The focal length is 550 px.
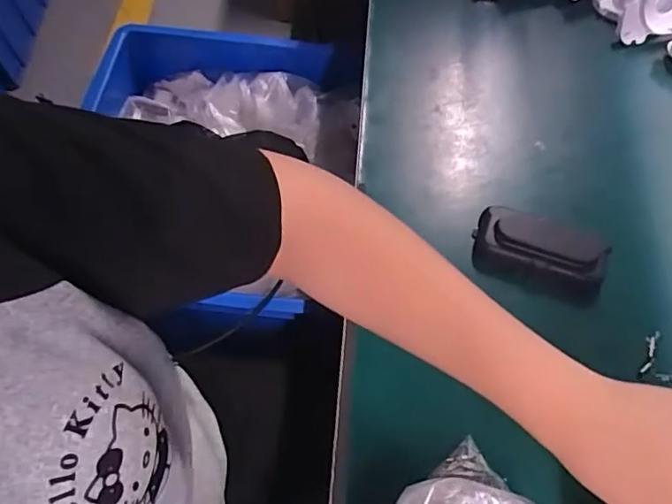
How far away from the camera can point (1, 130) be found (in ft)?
0.72

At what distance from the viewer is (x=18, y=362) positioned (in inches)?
9.15

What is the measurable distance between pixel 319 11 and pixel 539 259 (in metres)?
1.33

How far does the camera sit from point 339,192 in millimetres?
341

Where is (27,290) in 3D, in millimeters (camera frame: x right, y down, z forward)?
(-129, 16, 230)

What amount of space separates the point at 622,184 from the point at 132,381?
0.45 metres

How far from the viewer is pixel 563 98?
549mm

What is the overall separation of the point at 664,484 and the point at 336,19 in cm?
153.1

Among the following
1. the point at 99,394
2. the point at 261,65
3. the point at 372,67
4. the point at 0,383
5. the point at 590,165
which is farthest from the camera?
the point at 261,65

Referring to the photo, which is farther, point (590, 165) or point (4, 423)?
point (590, 165)

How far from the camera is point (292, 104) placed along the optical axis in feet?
2.51

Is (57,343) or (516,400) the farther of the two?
(516,400)

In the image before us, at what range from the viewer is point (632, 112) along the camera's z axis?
0.55 m

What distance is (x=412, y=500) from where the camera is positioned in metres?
0.33

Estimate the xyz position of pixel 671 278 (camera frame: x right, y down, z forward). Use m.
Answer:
(0.280, 0.022, 0.457)

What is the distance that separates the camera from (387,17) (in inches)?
24.35

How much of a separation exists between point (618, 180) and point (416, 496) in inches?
13.84

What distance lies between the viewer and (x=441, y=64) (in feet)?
1.88

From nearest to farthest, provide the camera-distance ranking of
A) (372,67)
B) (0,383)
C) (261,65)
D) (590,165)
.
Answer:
(0,383) < (590,165) < (372,67) < (261,65)

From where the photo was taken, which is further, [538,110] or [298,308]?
[298,308]

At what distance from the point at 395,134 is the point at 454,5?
199mm

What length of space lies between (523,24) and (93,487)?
0.58 meters

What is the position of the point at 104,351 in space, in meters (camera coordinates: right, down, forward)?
(-0.116, 0.050, 0.274)
